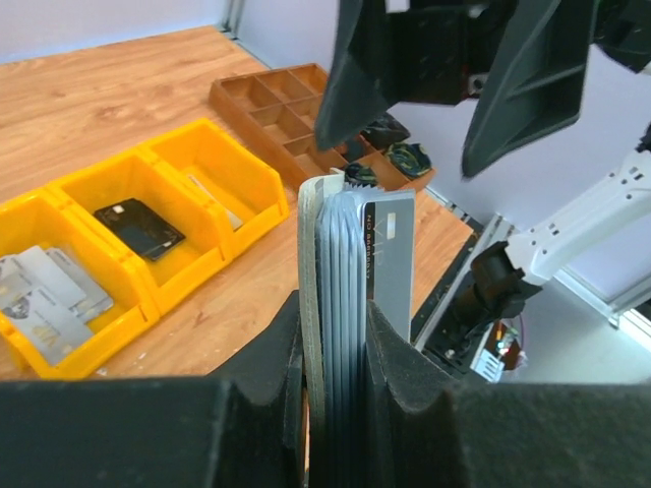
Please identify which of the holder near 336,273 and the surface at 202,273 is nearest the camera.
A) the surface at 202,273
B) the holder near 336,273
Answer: B
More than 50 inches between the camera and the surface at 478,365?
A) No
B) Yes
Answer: A
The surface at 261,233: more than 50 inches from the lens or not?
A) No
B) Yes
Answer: A
